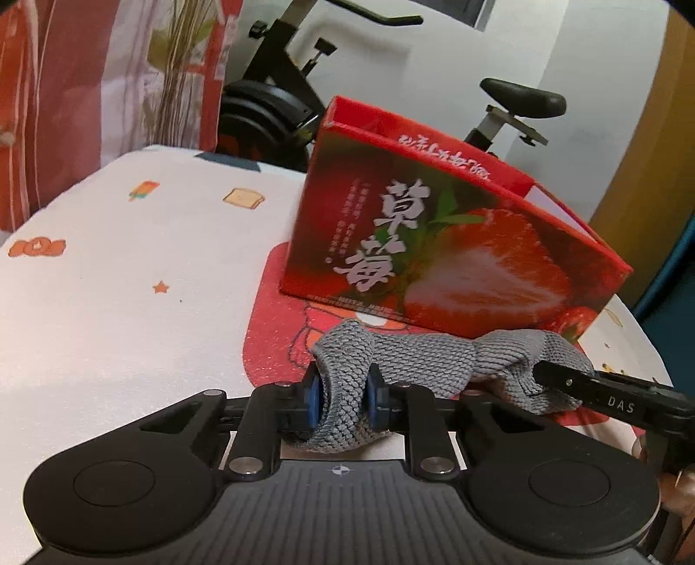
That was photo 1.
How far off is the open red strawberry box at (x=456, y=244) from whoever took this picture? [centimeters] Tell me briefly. It's about 20.6 centimeters away.
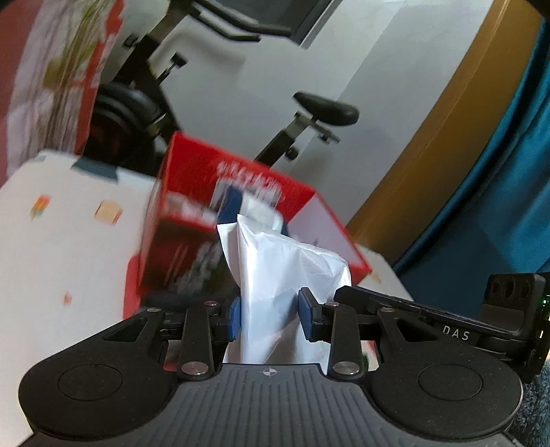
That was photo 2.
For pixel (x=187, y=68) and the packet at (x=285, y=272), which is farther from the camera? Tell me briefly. I think pixel (x=187, y=68).
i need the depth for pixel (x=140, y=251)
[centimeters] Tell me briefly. Its depth is about 31.0 centimeters.
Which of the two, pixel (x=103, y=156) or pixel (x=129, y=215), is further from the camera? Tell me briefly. The more distant is pixel (x=103, y=156).
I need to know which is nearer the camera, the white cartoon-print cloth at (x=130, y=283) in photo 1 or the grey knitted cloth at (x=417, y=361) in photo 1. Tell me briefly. The nearer one is the grey knitted cloth.
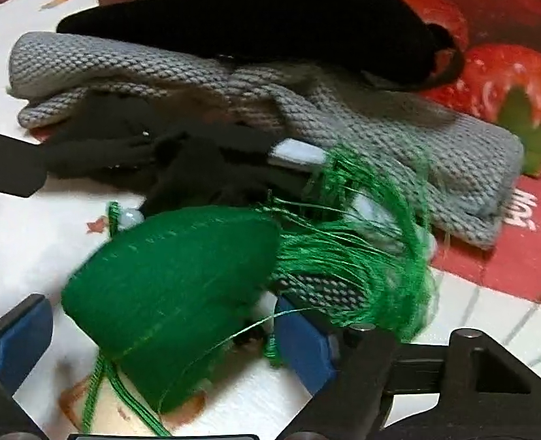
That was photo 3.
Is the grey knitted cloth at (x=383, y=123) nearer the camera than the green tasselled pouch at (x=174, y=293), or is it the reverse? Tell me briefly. The green tasselled pouch is closest.
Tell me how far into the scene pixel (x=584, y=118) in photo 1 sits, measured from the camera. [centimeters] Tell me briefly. It's roughly 61.0 centimeters from the lens.
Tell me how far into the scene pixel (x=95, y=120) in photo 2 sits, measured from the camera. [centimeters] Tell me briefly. Somewhere near 62.0 centimeters.
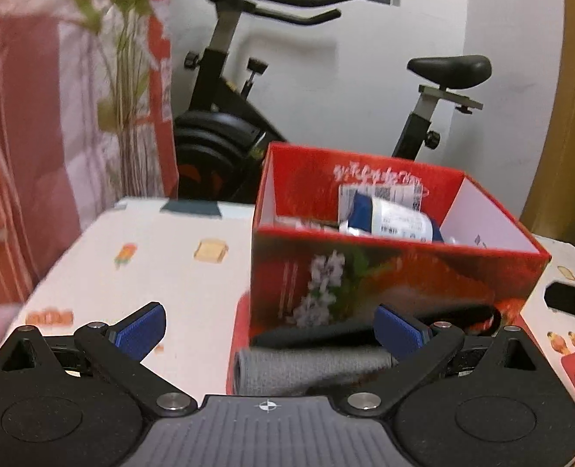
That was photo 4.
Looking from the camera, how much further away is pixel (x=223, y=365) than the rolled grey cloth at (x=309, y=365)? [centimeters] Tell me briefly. Pixel (x=223, y=365) is 4.9 centimeters farther back.
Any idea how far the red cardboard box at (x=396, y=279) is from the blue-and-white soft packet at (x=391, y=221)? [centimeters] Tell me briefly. Best guess: 16.7 centimeters.
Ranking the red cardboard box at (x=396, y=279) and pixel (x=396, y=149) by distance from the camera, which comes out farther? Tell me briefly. My answer is pixel (x=396, y=149).
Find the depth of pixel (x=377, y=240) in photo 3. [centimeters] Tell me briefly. About 19.0 centimeters.
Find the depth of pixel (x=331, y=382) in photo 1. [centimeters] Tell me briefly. Looks like 11.5 centimeters.
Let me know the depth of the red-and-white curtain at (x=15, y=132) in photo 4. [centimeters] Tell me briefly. The red-and-white curtain at (x=15, y=132) in photo 4 sits about 23.7 centimeters away.
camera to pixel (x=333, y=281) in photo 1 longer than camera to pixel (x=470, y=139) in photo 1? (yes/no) no
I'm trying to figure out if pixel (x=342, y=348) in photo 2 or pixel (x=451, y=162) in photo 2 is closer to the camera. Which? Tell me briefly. Pixel (x=342, y=348) in photo 2 is nearer.
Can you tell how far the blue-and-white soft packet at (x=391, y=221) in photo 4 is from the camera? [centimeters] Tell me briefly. Close to 40.9 centimeters.
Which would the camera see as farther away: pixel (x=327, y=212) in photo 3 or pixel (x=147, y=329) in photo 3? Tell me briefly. Farther: pixel (x=327, y=212) in photo 3
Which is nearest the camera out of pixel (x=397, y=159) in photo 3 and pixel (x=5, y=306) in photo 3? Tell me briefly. Pixel (x=5, y=306) in photo 3 sits closer.
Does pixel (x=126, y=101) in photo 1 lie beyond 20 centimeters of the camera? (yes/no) yes
